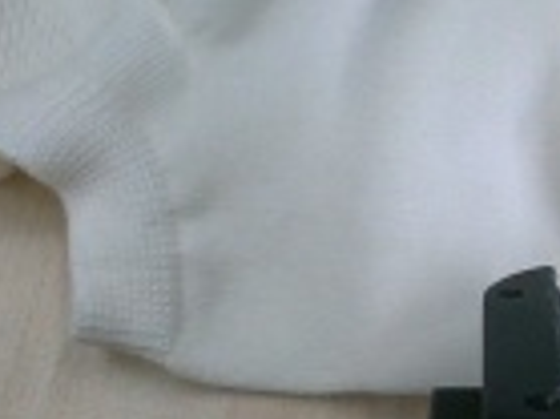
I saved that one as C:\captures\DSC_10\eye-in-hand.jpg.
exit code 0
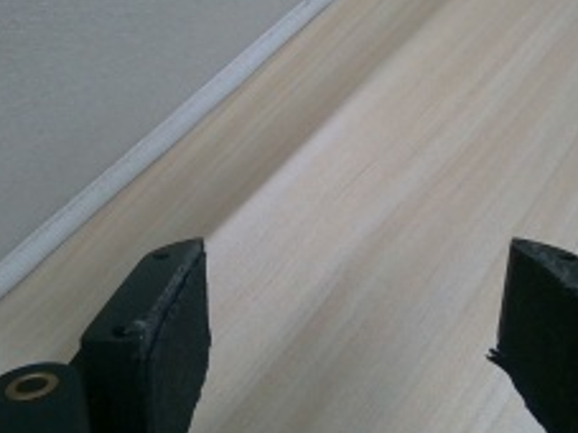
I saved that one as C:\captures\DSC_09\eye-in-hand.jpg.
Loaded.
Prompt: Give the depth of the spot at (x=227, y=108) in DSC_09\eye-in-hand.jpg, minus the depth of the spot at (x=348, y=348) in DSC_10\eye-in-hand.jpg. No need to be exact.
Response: 9 centimeters

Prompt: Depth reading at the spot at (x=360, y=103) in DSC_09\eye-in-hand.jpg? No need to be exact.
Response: about 22 centimeters

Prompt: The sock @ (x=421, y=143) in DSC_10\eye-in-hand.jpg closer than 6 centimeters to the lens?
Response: no

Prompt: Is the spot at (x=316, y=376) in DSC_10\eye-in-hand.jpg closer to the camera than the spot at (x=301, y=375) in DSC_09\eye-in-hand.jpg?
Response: yes

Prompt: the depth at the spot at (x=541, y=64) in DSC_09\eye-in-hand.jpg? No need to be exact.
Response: about 24 centimeters

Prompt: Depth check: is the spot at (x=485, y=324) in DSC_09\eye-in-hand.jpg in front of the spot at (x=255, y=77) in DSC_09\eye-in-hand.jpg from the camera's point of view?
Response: yes

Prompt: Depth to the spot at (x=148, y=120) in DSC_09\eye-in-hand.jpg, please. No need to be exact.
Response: about 19 centimeters

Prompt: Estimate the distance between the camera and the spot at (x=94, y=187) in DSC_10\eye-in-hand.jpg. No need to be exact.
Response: about 14 centimeters

